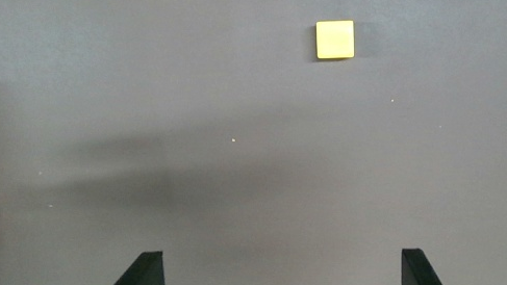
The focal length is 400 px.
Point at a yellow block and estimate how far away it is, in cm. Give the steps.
Pixel: (333, 33)
Edge pixels: (335, 21), (335, 58)
Size in pixels = 58 - 21 = 37 px
Real size ≈ 5.0 cm
Depth = focal length · real size / size in pixels = 400 · 5.0 / 37 = 54.1 cm
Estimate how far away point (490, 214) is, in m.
0.62
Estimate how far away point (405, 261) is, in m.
0.15
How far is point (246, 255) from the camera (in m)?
0.64
